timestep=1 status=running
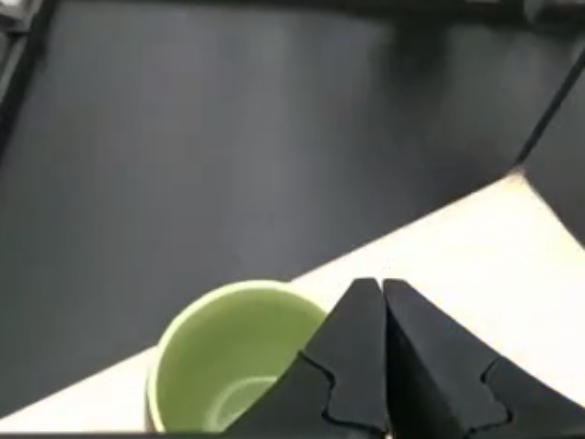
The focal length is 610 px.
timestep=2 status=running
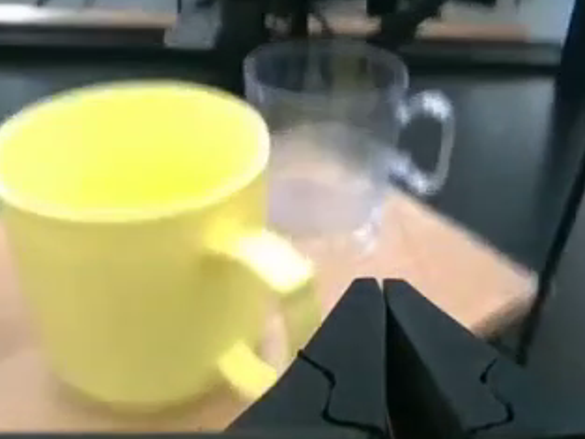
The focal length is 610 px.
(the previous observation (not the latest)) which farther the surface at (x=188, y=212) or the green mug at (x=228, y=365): the surface at (x=188, y=212)
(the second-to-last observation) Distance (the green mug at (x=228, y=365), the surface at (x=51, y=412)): 106 mm
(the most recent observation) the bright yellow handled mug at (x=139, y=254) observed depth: 182 mm
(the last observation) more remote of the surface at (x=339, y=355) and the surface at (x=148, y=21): the surface at (x=148, y=21)
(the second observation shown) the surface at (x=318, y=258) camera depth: 295 mm
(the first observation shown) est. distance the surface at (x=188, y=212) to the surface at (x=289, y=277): 92 mm
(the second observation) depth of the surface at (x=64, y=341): 206 mm
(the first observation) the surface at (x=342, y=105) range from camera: 514 mm
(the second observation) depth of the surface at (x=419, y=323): 85 mm
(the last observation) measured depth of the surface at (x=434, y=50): 651 mm
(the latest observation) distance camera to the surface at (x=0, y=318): 261 mm
